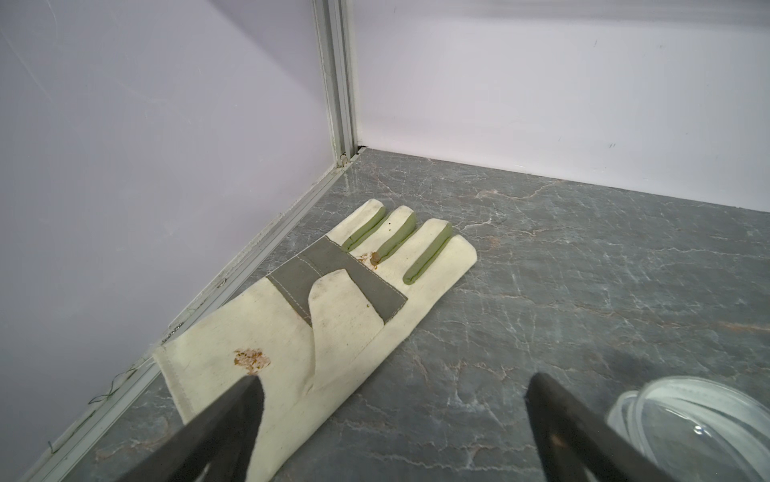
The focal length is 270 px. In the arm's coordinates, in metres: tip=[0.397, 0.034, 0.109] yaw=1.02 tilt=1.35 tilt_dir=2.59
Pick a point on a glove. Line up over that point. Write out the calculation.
Glove: pixel (333, 313)
Where the gripper would land: (388, 470)
Offset right in the image ~ -0.045 m
Offset up in the image ~ 0.094 m
Image right, in the arm's axes = (cos(yaw), sin(yaw)) = (cos(1.02), sin(1.02)) = (0.523, 0.852)
Image up, in the arm's axes = (-sin(yaw), cos(yaw)) = (-0.852, 0.523)
Move = offset right * image right + offset up * image up = -0.045 * (0.523, 0.852) + 0.094 * (-0.852, 0.523) = (-0.104, 0.011) m
New position = tip + move = (0.397, 0.034) + (-0.104, 0.011) = (0.293, 0.045) m
Length of the move = sqrt((-0.104)**2 + 0.011**2) = 0.105 m
Lined up before the move (within 0.02 m)? 0.105 >= 0.02, so no
